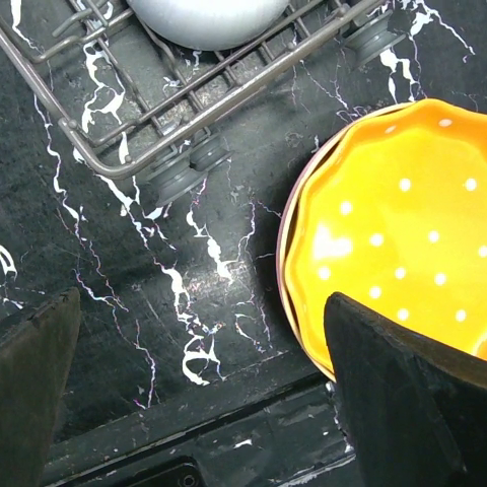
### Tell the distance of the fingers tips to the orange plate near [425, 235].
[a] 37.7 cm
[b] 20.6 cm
b

